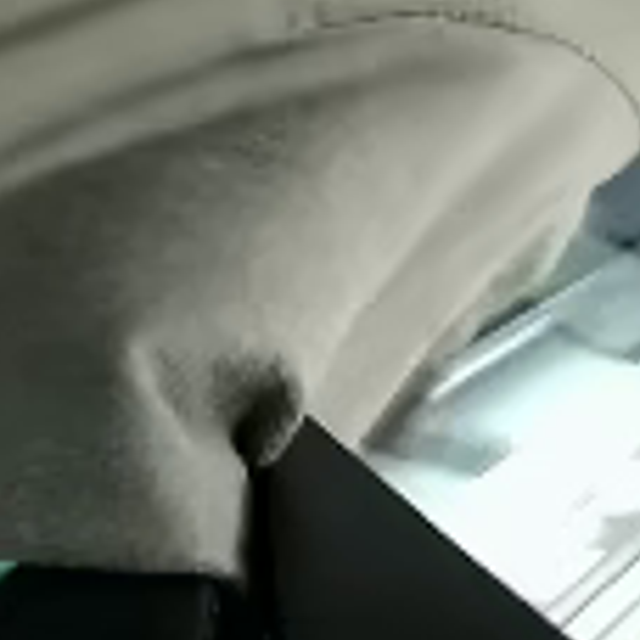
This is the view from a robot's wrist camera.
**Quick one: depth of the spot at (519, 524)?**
41.3 cm

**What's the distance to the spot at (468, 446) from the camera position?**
38.5 cm

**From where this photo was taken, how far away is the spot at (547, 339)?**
40.9 cm

